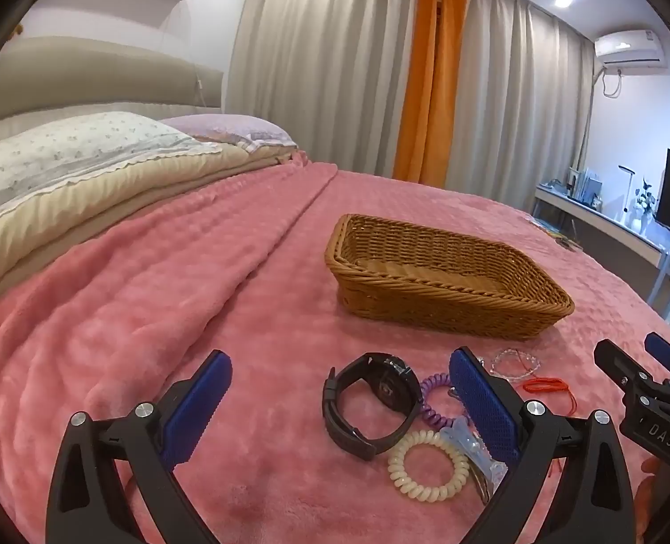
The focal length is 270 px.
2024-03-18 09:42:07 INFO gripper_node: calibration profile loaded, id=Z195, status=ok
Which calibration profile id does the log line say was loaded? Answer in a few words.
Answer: Profile Z195
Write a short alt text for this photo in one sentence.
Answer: A wicker basket, a watch and several hair ties and bracelets lie on a bed in front of a robot gripper.
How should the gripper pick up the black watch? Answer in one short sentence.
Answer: Grip it gently by the strap and avoid pressing on the watch face.
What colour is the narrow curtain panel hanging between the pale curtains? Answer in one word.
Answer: Orange
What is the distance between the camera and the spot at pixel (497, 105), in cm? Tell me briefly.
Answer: Approximately 156.3 cm.
